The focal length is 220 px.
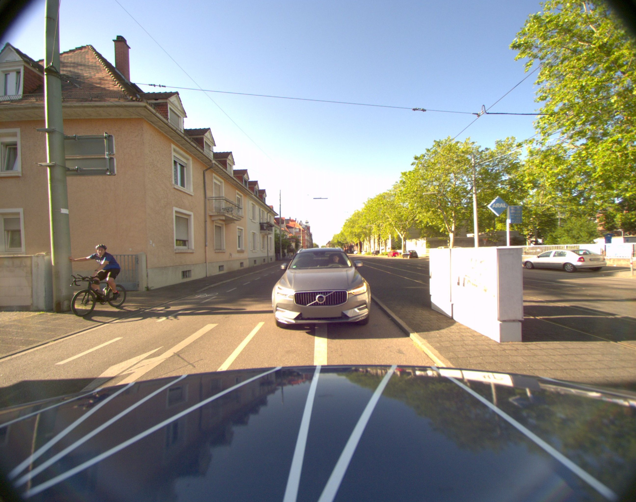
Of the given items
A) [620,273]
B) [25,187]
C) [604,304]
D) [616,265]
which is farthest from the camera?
[616,265]

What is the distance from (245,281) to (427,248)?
38.0m

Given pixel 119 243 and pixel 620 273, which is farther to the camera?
pixel 620 273

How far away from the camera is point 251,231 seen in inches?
920

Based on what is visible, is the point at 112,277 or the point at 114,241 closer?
the point at 112,277

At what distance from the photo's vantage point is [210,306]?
7.29 metres

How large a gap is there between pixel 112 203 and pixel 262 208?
19.0 metres

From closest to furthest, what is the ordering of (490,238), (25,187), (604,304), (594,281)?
1. (604,304)
2. (25,187)
3. (594,281)
4. (490,238)

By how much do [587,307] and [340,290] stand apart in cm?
651

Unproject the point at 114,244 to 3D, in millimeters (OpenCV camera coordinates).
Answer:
(-8482, -359, 9247)

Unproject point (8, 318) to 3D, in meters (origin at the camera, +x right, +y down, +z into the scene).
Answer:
(-7.96, 1.66, 5.72)

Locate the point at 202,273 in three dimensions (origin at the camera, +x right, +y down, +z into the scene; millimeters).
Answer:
(-7063, 1225, 13470)

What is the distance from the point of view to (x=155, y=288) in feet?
31.8

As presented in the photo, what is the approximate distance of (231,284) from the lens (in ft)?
41.0

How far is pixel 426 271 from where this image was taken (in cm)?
1486

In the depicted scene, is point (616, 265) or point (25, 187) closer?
point (25, 187)

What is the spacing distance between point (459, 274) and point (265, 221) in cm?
2726

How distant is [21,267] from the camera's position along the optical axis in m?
5.76

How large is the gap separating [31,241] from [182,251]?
17.6ft

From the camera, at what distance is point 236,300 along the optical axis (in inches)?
321

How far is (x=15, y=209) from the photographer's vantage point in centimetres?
922

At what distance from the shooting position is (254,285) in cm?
1177

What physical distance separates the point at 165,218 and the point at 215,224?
534cm
